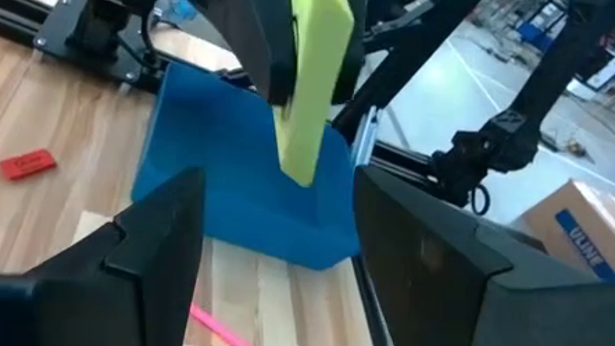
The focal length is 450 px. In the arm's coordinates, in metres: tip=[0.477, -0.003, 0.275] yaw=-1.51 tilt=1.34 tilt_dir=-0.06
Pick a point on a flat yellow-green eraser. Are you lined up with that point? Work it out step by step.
Flat yellow-green eraser: pixel (310, 50)
Where the gripper would land if it went straight down: (287, 188)
Error right in the picture ≈ -0.015 m (measured parallel to the ground, though from here the point appears right of the landing spot)
Error up in the picture ≈ 0.001 m
Picture right, in the arm's axes = (cos(yaw), sin(yaw)) = (cos(-1.51), sin(-1.51)) = (0.061, -0.998)
Picture up, in the arm's axes = (-sin(yaw), cos(yaw)) = (0.998, 0.061)
Move = error right * picture right + error up * picture up = -0.015 * (0.061, -0.998) + 0.001 * (0.998, 0.061) = (0.000, 0.015) m
Target = tip + move = (0.477, -0.003) + (0.000, 0.015) = (0.477, 0.012) m
Length of the move = sqrt(0.000^2 + 0.015^2) = 0.015 m
Lined up (within 0.02 m)? 0.015 < 0.02, so yes
